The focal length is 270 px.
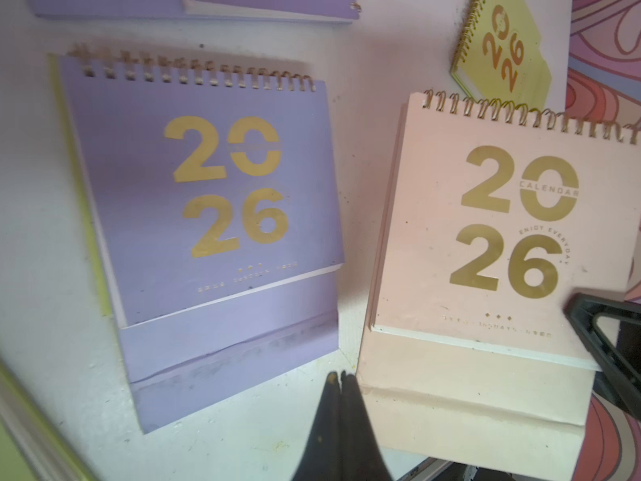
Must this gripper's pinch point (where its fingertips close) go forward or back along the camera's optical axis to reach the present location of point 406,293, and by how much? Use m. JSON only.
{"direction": "forward", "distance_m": 0.073}

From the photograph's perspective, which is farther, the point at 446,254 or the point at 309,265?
the point at 309,265

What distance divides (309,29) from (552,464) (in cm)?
35.3

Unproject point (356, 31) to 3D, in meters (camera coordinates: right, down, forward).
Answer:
(0.033, -0.178, 0.240)

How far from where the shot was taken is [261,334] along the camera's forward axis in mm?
207

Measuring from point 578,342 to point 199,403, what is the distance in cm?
25.7

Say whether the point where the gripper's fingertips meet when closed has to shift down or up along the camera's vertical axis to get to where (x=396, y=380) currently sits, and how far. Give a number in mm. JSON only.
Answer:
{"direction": "down", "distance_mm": 39}

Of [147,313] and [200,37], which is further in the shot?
[200,37]

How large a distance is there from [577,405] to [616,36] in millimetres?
603

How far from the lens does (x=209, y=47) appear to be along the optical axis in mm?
189

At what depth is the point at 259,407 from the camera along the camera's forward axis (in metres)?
0.231

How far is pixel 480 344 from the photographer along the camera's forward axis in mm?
170

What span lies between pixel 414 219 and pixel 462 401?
0.121 metres

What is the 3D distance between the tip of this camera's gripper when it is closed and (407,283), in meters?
0.091

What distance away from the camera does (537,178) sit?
159 mm

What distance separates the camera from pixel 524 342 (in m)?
0.168

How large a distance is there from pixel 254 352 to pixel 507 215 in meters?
0.197

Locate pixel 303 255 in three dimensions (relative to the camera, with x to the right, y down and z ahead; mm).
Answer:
(-13, 11, 208)

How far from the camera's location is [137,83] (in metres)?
0.154

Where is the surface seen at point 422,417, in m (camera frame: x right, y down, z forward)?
(0.070, 0.113, 0.181)

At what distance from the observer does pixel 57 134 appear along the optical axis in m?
0.159

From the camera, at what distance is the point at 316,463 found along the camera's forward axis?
0.198 feet

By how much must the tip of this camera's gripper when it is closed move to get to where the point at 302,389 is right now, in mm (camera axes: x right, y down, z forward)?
(-22, 79, 154)
